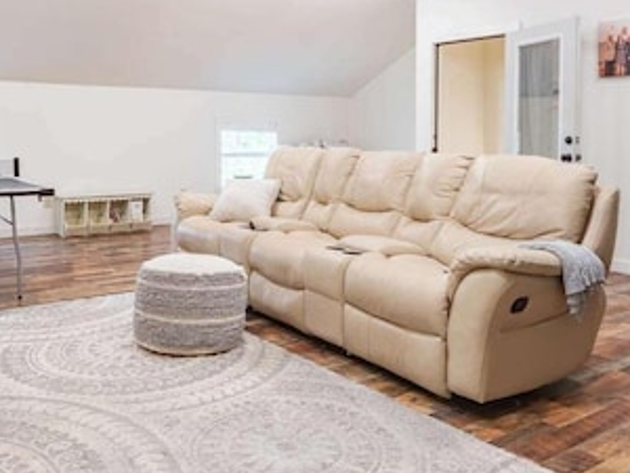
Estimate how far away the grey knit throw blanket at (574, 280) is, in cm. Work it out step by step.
Edge pixels: (525, 241), (578, 314)
Physical span ≈ 36.1 cm
Span in the image = √((578 - 525)² + (314 - 241)²) = 90 px
Focal length ≈ 650 px
Depth = focal length · physical span / span in the image = 650 · 36.1 / 90 = 260.7 cm
